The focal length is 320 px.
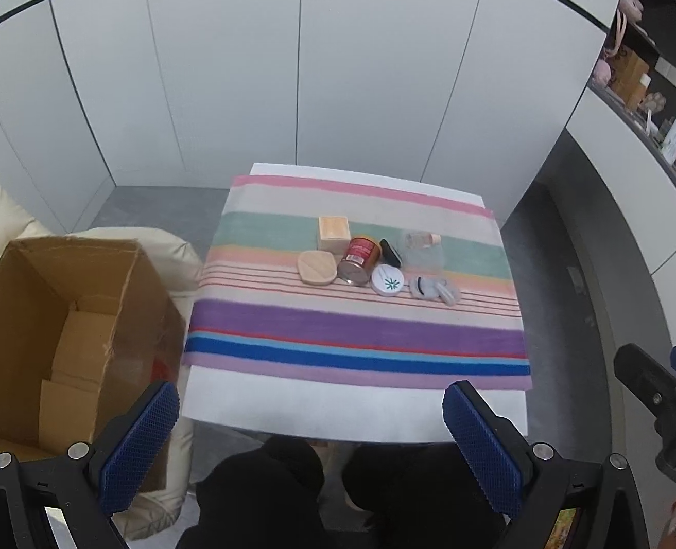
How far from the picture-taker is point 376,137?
3.252 feet

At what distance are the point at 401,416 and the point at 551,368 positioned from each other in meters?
0.93

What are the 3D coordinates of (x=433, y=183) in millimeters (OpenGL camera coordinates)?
(366, 346, -1128)

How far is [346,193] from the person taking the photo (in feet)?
2.09

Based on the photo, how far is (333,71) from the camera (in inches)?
31.45

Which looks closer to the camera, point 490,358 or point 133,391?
point 133,391

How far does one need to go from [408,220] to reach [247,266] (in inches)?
12.77

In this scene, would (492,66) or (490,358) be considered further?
(492,66)

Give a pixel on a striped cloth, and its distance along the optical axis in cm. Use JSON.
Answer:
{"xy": [353, 326], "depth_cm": 47.9}

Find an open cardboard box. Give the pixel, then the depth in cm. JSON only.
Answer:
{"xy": [55, 336], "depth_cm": 39.8}

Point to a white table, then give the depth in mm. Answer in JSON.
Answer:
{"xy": [353, 416], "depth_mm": 405}

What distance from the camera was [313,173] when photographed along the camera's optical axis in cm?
66.2

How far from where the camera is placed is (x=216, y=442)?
739mm

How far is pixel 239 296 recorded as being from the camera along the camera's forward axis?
48.0cm

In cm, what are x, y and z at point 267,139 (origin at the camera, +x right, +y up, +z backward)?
(-23.7, 47.8, -102.4)

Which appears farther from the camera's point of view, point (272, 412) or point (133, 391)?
point (272, 412)

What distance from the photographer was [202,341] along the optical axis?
0.43m

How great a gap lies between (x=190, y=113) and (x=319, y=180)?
25.84 inches

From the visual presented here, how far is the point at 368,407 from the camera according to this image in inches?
16.31

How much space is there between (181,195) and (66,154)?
0.55m
